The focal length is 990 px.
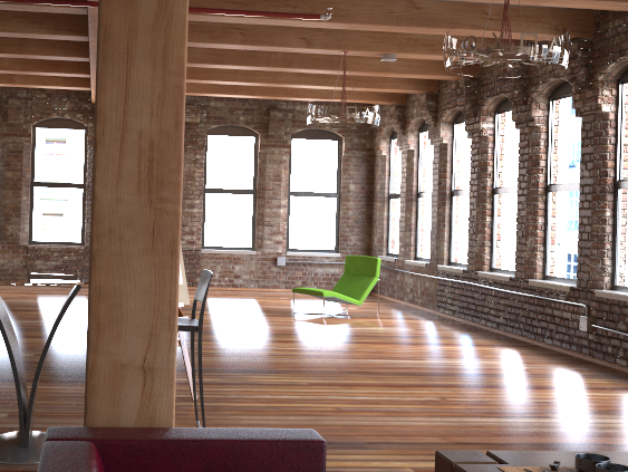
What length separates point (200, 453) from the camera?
2.99m

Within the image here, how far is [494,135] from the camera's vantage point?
1265 cm

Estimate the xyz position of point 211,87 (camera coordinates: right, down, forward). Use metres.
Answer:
(-1.56, -2.26, 14.91)

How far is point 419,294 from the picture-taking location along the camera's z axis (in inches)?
585

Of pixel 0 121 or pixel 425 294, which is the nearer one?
pixel 425 294

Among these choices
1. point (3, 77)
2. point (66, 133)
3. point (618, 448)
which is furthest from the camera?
point (66, 133)

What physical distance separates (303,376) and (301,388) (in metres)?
0.58

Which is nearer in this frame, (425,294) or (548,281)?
(548,281)

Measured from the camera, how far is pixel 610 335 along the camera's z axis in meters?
9.51

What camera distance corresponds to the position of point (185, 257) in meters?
16.8

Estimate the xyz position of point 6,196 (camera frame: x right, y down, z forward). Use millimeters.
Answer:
(-5140, -648, 16109)

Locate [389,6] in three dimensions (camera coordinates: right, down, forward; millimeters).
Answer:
(712, -2175, 9406)

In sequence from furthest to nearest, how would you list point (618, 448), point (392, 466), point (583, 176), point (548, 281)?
point (548, 281) → point (583, 176) → point (618, 448) → point (392, 466)

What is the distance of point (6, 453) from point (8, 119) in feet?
39.4

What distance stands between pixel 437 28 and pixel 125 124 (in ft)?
22.3

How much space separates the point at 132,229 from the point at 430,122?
11.4m

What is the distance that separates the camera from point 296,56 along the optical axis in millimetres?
12203

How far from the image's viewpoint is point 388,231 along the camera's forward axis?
55.7 feet

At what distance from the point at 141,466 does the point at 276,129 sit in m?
14.2

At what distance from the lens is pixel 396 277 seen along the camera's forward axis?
15981 millimetres

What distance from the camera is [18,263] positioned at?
1618cm

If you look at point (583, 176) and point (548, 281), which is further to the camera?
point (548, 281)

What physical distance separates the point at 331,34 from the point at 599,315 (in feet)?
13.2
